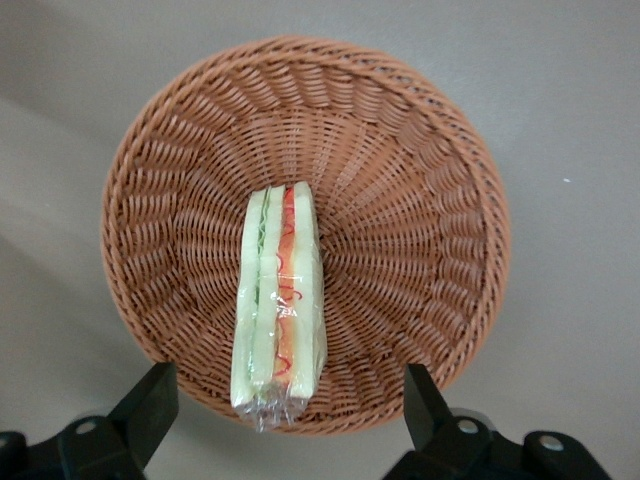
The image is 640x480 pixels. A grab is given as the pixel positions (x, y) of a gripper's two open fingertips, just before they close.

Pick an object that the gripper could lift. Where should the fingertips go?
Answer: [[216, 348], [340, 328]]

